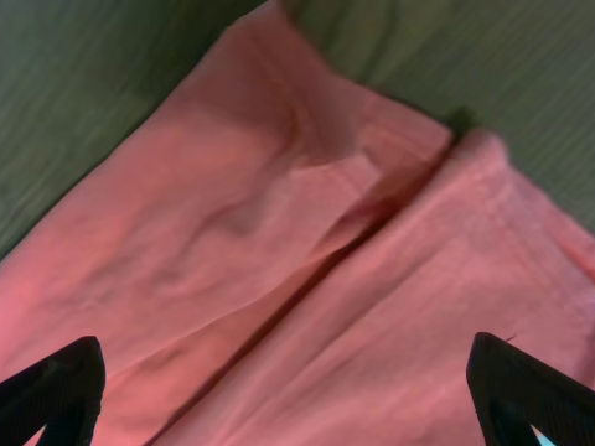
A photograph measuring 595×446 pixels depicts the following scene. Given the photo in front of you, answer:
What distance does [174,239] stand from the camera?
0.675 ft

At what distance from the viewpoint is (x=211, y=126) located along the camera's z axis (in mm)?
184

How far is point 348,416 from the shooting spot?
0.734 ft

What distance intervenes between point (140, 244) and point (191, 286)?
3.7cm

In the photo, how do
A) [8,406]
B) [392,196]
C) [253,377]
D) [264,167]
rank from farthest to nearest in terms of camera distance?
[253,377] → [392,196] → [264,167] → [8,406]

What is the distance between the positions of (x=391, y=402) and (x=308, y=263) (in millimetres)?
90

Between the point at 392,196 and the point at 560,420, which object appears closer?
the point at 560,420

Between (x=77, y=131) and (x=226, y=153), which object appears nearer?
(x=226, y=153)

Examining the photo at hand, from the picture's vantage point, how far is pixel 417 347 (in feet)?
0.695

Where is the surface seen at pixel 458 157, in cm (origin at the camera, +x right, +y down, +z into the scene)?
(7.3, -3.0, 18.6)

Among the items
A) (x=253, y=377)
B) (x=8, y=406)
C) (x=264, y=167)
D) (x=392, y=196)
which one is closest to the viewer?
(x=8, y=406)

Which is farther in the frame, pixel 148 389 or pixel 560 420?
pixel 148 389

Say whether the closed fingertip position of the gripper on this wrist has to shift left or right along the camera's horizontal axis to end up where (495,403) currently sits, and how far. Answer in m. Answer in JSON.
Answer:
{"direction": "right", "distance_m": 0.046}

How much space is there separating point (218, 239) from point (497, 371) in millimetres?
134

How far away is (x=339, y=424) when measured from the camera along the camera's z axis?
225mm

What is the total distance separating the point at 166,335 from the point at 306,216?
3.94 inches

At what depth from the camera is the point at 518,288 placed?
0.660ft

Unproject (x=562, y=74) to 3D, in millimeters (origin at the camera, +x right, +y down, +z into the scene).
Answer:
(124, -69, 191)

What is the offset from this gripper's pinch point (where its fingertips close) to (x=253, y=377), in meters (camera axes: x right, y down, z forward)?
(-0.021, 0.051, 0.127)

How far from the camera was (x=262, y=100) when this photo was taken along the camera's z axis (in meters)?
0.169

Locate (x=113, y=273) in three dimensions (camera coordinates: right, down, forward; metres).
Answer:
(-0.100, 0.027, 0.215)

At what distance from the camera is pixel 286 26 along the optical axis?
152 mm

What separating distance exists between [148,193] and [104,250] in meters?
0.042

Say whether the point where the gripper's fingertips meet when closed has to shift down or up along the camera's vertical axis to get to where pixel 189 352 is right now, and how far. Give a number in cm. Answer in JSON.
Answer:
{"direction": "down", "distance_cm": 3.8}

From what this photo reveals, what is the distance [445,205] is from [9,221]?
0.780ft

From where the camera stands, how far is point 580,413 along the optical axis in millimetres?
63

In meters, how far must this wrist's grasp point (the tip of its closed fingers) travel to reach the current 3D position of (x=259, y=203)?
0.097
